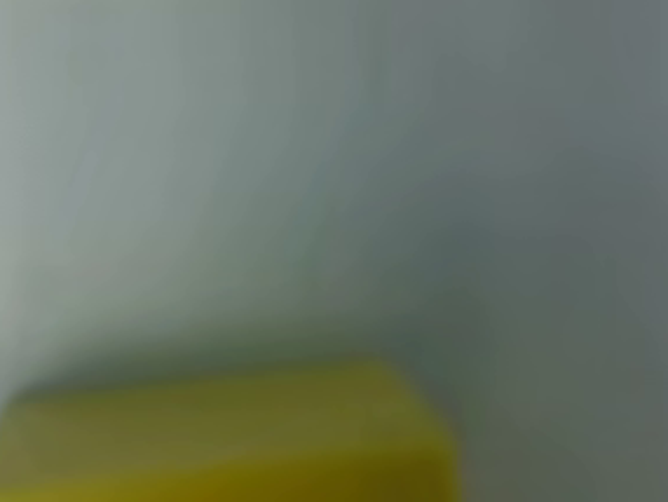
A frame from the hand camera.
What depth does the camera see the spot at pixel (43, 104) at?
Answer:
about 5.8 inches
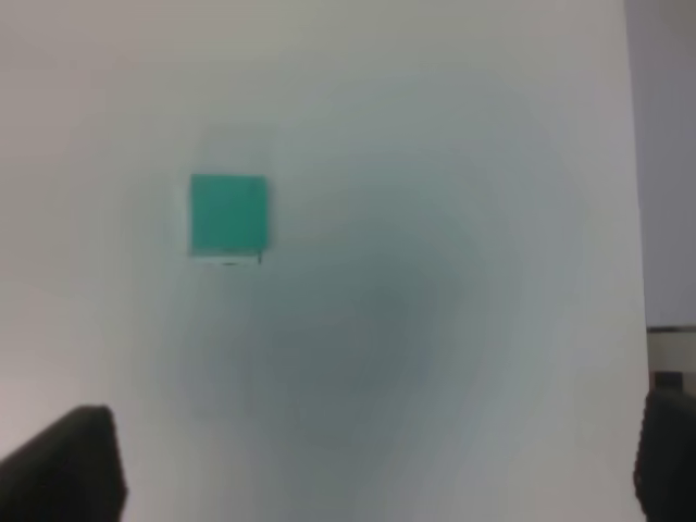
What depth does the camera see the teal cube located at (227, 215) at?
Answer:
about 14.1 inches
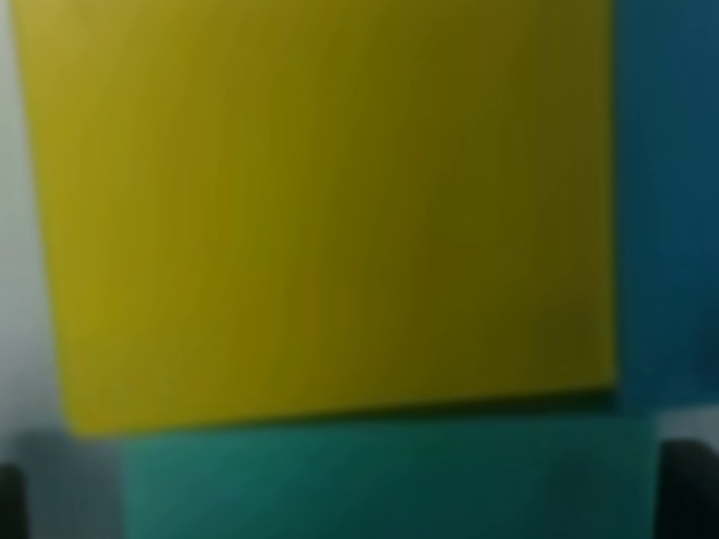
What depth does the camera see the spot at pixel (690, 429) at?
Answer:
about 5.5 inches
